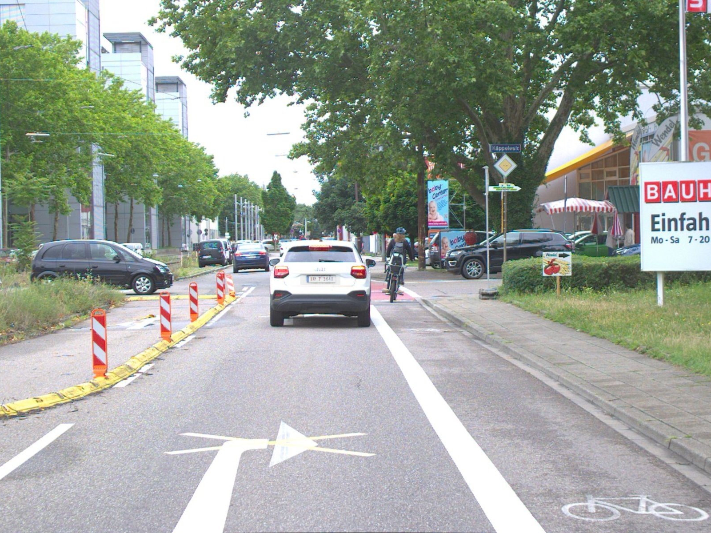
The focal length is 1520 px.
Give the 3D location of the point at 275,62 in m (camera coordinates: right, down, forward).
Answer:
(-2.81, -7.16, 53.73)

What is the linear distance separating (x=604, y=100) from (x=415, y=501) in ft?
184

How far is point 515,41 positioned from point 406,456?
147 ft

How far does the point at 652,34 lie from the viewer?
50.6m

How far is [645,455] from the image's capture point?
10.8 metres

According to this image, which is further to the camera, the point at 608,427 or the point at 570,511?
the point at 608,427

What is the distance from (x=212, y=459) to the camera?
1048 cm

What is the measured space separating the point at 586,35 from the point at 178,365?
3430 centimetres

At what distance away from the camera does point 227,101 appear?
5579 centimetres

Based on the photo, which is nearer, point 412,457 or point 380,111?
point 412,457

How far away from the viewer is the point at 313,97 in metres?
59.4

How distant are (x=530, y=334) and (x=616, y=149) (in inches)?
1962

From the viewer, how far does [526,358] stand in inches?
767

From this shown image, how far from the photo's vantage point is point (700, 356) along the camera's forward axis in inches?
649

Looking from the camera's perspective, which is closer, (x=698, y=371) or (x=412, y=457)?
(x=412, y=457)

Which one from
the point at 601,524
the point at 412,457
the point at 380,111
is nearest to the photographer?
the point at 601,524

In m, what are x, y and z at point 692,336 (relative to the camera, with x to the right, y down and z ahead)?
(4.34, 0.89, 19.61)

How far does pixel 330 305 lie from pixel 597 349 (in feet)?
24.0

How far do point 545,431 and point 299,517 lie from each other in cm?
416

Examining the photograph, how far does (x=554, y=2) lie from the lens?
52.9m

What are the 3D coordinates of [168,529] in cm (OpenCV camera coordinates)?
(-99, 138, 801)

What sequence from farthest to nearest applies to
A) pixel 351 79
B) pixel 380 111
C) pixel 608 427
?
pixel 380 111, pixel 351 79, pixel 608 427

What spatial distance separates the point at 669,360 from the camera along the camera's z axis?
676 inches
